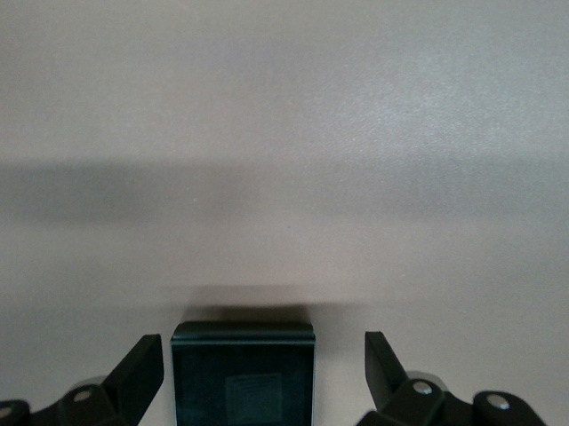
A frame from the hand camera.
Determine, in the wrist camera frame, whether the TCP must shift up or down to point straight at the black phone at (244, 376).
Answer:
down
